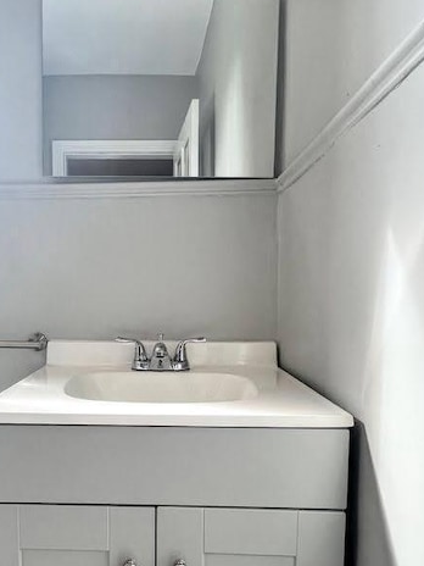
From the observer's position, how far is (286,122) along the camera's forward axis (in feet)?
4.43

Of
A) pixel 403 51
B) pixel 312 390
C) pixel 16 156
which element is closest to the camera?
pixel 403 51

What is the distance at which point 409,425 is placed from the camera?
69 cm

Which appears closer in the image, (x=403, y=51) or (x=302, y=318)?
(x=403, y=51)

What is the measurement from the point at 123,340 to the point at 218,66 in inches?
31.0

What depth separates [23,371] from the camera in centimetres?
132

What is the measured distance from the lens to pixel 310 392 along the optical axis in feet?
3.28

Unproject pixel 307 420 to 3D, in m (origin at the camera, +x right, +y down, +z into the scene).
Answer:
(0.15, 0.23, 0.80)

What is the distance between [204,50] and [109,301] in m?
0.74

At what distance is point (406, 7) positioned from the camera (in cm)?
73

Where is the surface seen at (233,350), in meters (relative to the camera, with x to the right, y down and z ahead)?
(0.05, 0.19, 1.36)

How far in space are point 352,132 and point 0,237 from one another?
0.95 m

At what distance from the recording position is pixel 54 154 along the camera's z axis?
134 centimetres

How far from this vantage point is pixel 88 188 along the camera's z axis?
4.46 feet

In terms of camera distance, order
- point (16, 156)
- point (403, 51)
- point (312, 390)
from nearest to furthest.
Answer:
1. point (403, 51)
2. point (312, 390)
3. point (16, 156)

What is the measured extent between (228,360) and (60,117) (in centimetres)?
82

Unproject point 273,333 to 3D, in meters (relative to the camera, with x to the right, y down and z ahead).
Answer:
(0.17, 0.15, 1.41)

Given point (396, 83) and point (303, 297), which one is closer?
point (396, 83)

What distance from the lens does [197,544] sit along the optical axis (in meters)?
0.79

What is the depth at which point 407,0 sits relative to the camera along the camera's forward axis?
0.73 metres

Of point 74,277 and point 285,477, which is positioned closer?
point 285,477

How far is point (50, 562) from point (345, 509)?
20.0 inches

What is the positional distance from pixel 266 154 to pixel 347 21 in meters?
0.47
